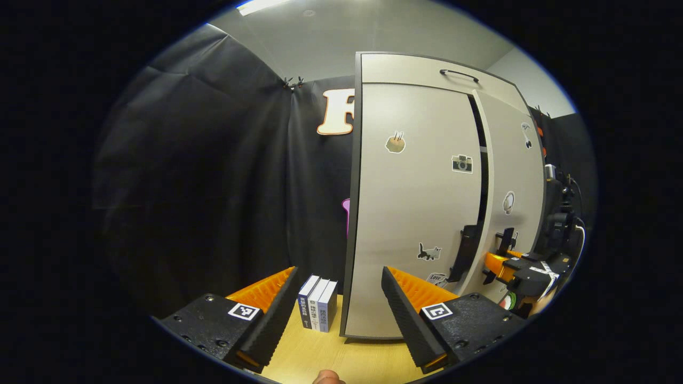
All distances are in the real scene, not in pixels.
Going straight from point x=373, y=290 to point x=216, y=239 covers 0.52m.
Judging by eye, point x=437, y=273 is 0.29m from the camera.
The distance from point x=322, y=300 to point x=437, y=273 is 0.42m.
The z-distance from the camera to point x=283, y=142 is 0.80m.
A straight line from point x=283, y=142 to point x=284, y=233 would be 0.54m long.
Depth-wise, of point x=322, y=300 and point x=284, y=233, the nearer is point x=322, y=300.
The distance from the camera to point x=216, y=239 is 0.45m.
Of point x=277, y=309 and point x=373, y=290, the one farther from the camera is point x=373, y=290.
